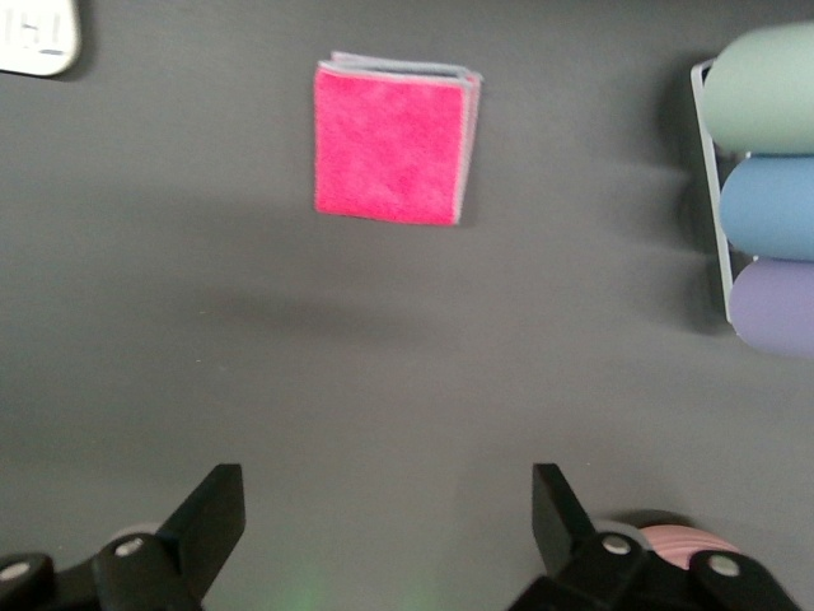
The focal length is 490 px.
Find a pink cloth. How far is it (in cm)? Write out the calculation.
Location: (394, 141)
Edge pixels: (382, 221), (400, 61)
Size in the image = √((400 - 382)² + (221 - 61)²) = 161 px
Physical size ≈ 12.2 cm
Distance = focal length · physical size / size in the image = 490 · 12.2 / 161 = 37.1 cm
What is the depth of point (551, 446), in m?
0.49
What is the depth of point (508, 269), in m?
0.43
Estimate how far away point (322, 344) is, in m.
0.47
